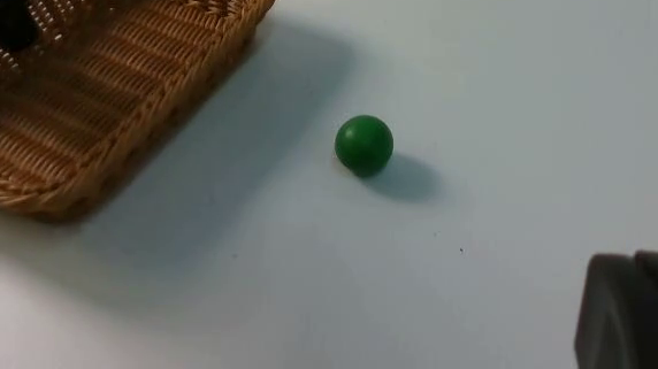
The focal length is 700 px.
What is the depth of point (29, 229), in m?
0.490
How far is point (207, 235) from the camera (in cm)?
49.3
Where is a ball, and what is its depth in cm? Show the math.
Pixel: (365, 145)
Opposite edges: (342, 125), (387, 164)
Span in pixels = √((387 − 342)² + (164 − 125)²) = 60 px
Real span ≈ 4.4 cm
Depth = focal length × real span ÷ span in pixels = 700 × 4.4 ÷ 60 = 51.3 cm
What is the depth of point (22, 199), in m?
0.442
